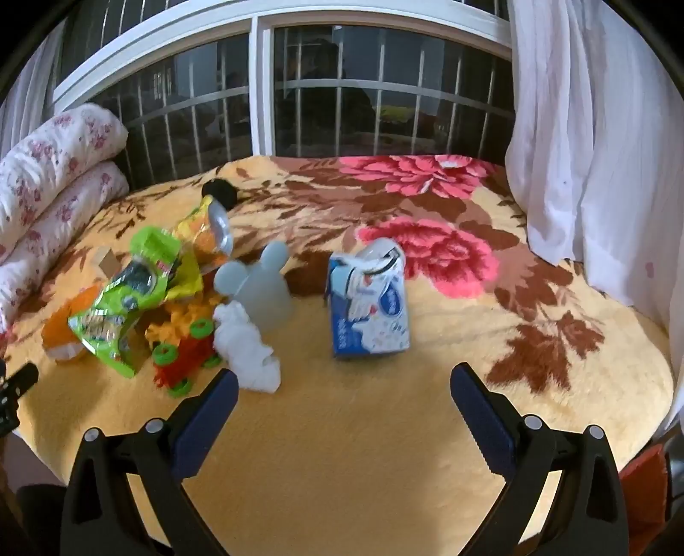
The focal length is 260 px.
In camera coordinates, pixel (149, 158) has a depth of 62.2 centimeters.
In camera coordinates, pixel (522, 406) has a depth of 15.5 centimeters.
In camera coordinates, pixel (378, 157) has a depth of 57.6 centimeters.
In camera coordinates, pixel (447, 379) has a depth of 18.7 centimeters.
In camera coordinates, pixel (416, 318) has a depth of 25.6 centimeters.
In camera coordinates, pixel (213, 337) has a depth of 18.7 centimeters.
